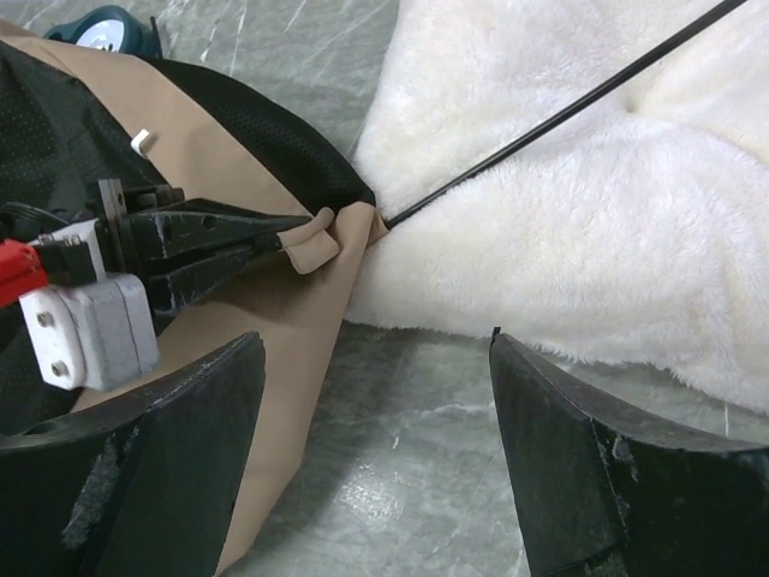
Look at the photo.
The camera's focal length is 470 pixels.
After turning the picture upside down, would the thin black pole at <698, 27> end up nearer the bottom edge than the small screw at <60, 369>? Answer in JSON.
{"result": "yes"}
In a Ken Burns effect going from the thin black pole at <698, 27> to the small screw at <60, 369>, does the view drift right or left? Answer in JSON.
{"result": "left"}
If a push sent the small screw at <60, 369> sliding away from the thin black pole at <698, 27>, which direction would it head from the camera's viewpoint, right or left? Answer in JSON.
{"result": "left"}
